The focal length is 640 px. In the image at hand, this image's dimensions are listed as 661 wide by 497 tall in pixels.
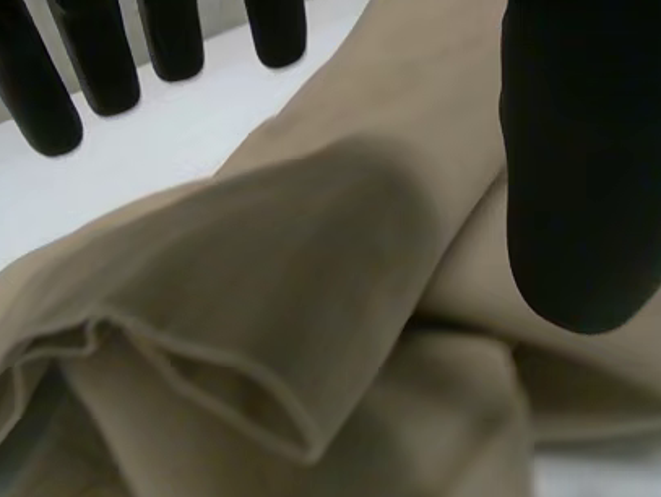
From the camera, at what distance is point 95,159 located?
1.576 ft

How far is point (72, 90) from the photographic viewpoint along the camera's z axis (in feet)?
2.225

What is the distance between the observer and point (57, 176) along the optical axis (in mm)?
466

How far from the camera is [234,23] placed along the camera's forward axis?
0.761 metres

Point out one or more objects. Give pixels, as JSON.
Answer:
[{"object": "shorts", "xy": [293, 333]}]

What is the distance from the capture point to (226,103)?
52.8 cm

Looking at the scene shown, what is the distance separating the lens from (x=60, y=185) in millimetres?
448

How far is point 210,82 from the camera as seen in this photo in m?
0.589
